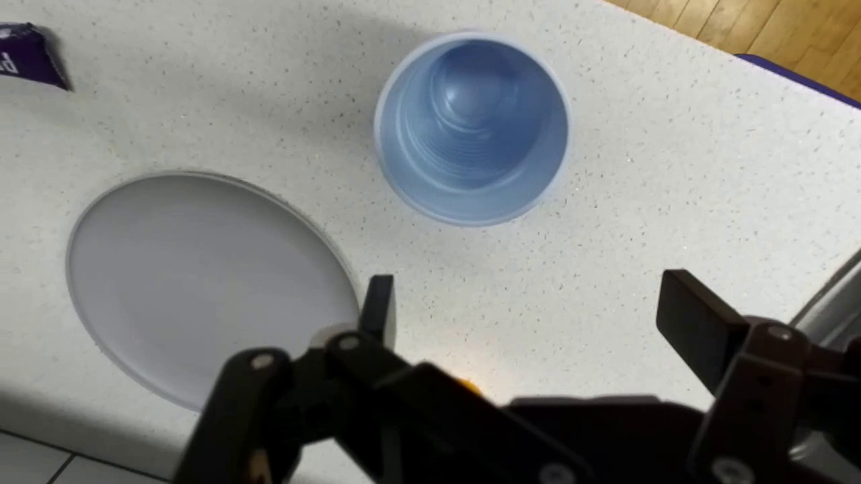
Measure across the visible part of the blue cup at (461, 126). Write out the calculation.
Physical size ≈ 9.4 cm
Edges: (379, 99), (563, 160)
Apparent size = √((563 - 379)² + (160 - 99)²) = 194 px
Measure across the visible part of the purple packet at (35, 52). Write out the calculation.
Physical size ≈ 3.9 cm
Edges: (35, 25), (35, 81)
Apparent size = 81 - 25 = 56 px
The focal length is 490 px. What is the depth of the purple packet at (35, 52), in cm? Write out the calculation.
Distance from the camera = focal length · physical size / apparent size = 490 · 3.9 / 56 = 34.1 cm
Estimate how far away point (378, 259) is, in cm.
41.9
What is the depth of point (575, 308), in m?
0.423
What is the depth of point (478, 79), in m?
0.333
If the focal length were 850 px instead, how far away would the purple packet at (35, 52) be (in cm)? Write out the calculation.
Distance from the camera = focal length · physical size / apparent size = 850 · 3.9 / 56 = 59.2 cm
